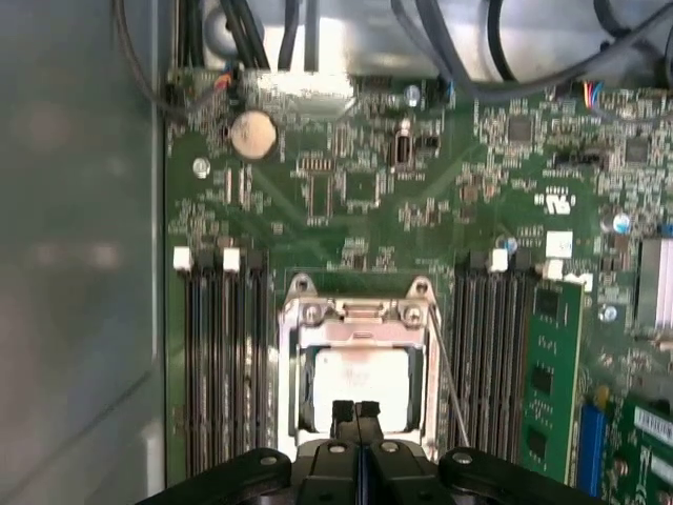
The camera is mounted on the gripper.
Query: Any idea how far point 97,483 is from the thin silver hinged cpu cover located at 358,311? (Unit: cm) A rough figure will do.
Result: 12 centimeters
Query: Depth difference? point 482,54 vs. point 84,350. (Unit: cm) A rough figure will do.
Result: 7 centimeters
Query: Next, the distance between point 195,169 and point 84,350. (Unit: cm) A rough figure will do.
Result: 9 centimeters
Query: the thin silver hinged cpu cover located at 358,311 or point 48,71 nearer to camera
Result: point 48,71
